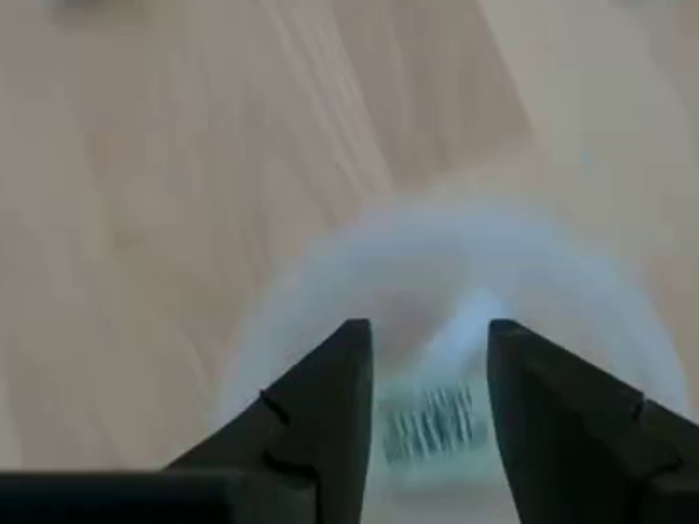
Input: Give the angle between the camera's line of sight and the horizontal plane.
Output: Around 81°
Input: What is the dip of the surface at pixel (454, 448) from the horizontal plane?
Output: Around 1°
